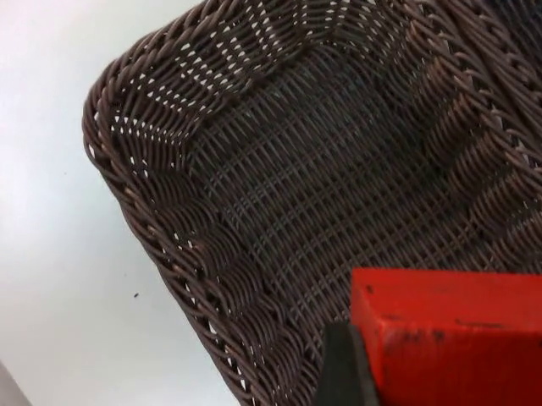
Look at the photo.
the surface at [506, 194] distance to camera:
268 millimetres.
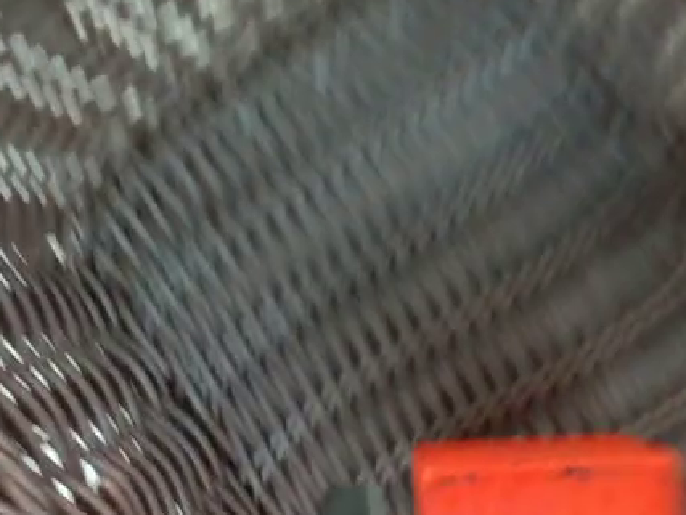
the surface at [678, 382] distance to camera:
232 millimetres.
